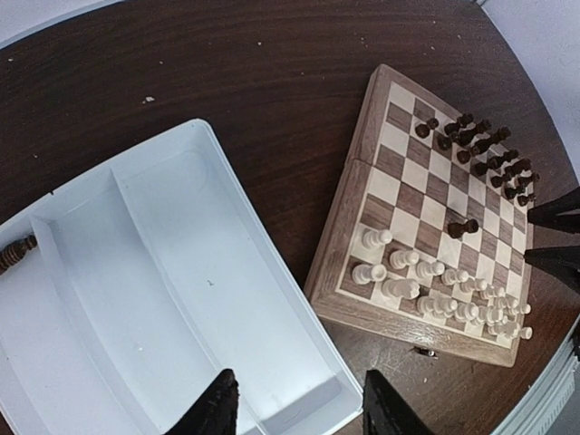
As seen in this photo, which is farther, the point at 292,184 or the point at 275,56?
the point at 275,56

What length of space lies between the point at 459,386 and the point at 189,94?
0.430 m

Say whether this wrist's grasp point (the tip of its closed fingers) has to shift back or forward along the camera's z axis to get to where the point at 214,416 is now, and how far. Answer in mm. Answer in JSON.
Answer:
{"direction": "back", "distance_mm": 27}

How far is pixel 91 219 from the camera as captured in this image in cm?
21.7

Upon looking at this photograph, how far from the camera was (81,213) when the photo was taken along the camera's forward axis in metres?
0.215

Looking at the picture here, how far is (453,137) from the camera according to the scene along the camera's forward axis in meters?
0.317

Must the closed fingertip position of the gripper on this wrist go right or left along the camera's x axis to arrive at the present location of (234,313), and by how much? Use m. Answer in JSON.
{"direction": "left", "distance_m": 0.053}

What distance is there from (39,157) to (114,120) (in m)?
0.084

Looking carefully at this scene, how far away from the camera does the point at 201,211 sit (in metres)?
0.246

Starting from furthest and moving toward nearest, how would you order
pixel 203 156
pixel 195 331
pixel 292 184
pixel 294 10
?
1. pixel 294 10
2. pixel 292 184
3. pixel 203 156
4. pixel 195 331

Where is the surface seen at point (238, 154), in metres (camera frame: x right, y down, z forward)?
(-0.054, -0.065, 0.268)

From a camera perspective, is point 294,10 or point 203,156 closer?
point 203,156

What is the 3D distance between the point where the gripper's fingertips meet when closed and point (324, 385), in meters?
0.176

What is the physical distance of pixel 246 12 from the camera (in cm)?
30.8

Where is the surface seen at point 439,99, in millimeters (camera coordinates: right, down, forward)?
(175, -158, 330)

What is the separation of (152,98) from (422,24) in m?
0.432

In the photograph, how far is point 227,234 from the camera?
0.816 feet

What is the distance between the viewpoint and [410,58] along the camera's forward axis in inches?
14.51

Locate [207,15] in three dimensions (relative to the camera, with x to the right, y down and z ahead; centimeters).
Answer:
(-10.8, -24.9, 29.2)

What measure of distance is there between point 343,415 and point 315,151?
0.238m

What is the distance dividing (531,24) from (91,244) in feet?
2.964

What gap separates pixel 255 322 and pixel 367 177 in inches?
6.33

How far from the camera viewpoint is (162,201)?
0.781 ft

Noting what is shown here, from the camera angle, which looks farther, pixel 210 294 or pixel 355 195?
pixel 355 195

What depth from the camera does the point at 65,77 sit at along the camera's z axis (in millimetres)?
231

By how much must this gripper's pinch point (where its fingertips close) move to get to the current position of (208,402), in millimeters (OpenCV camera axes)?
(-25, -6, -23)

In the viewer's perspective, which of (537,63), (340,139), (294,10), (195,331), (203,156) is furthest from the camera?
(537,63)
